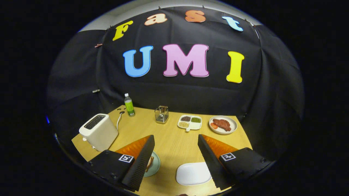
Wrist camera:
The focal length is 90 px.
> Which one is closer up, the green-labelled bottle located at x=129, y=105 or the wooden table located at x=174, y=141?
wooden table
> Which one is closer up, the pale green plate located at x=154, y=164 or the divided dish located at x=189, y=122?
pale green plate
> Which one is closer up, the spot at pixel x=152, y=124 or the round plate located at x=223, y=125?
round plate located at x=223, y=125
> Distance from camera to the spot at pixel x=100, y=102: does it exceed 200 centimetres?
no
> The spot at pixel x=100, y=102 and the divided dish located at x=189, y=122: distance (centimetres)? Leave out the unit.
117.6
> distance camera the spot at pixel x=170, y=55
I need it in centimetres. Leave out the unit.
62.8
